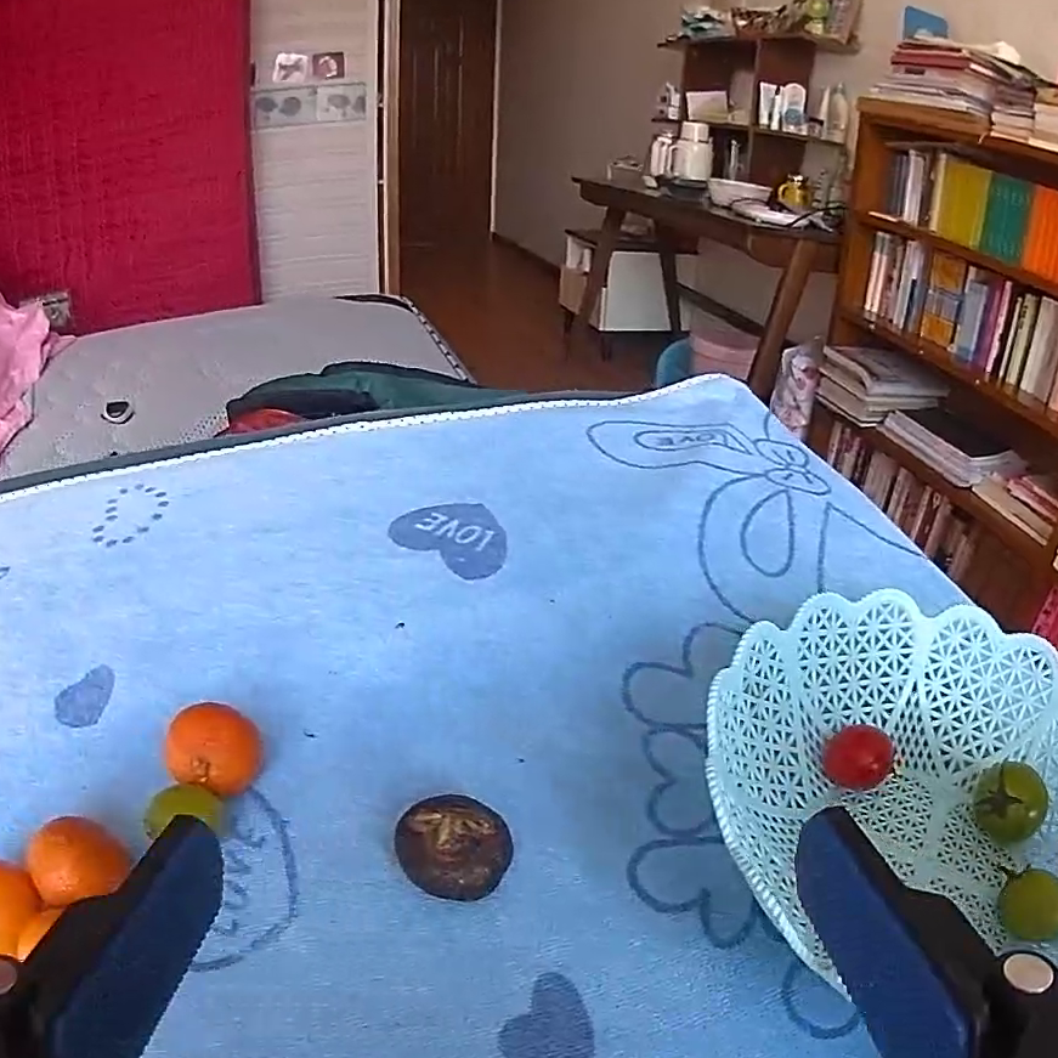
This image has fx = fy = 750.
Depth check: which is nearer the camera, the green tomato @ (1012, 802) or the white lattice basket?
green tomato
Looking at the dark brown fruit @ (452, 846), how wide is it in millimeters? Digits only.
41
Between the small green fruit @ (188, 796) and the dark brown fruit @ (452, 846), how far is it in millimeters? Digits only.
98
